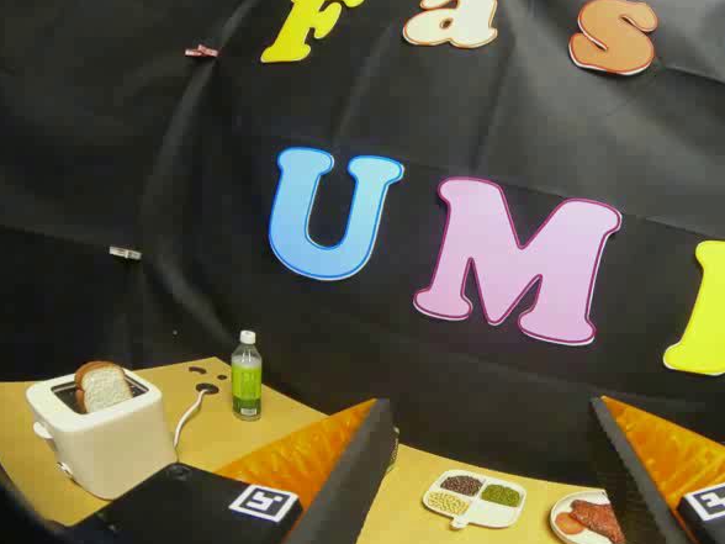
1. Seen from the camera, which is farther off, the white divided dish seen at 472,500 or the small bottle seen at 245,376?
Of the white divided dish seen at 472,500 and the small bottle seen at 245,376, the more distant from the viewpoint is the small bottle.
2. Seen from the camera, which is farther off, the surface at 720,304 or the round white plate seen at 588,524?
Of the surface at 720,304 and the round white plate seen at 588,524, the more distant from the viewpoint is the surface at 720,304.
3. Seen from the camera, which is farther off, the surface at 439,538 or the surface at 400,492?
Of the surface at 439,538 and the surface at 400,492, the more distant from the viewpoint is the surface at 400,492.
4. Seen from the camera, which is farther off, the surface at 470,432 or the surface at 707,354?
Of the surface at 470,432 and the surface at 707,354, the more distant from the viewpoint is the surface at 470,432.
